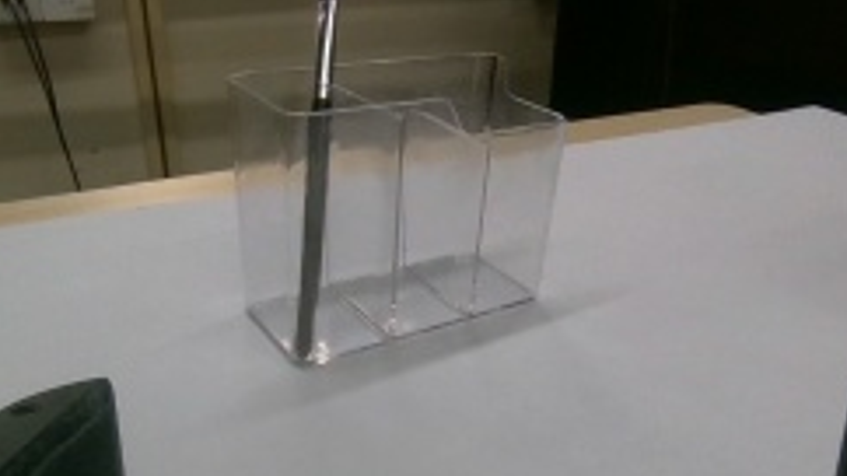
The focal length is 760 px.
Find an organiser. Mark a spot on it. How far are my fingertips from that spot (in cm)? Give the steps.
Where the fingertips would meet: pixel (472, 400), depth ≈ 11.2 cm
Organiser: pixel (449, 183), depth ≈ 29.2 cm
Forward = object depth − fingertip depth = 29.2 − 11.2 = 18.0 cm
Right of the fingertips ≈ 0.8 cm
Down from the fingertips ≈ -7.3 cm
Distance = √(forward² + right² + down²) = √(18.0² + 0.8² + (-7.3)²) = 19.4 cm
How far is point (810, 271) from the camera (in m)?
0.398
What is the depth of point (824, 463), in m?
0.267
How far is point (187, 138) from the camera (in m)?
1.509
